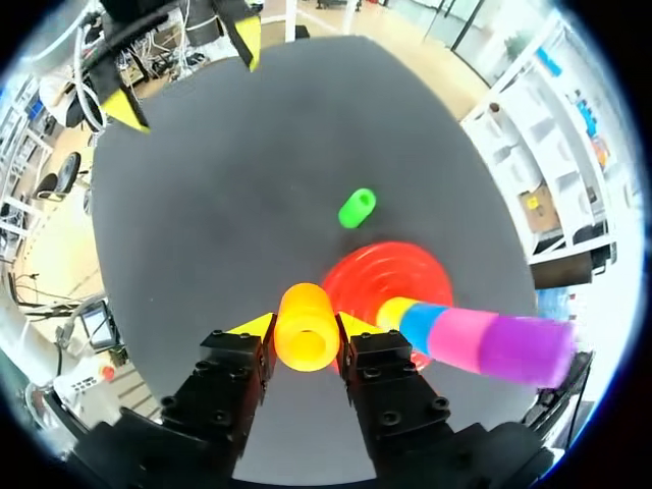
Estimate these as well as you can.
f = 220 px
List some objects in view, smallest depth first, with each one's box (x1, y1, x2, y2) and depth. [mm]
1. green plastic cylinder: [338, 188, 376, 228]; 204 mm
2. red plate: [322, 241, 453, 370]; 212 mm

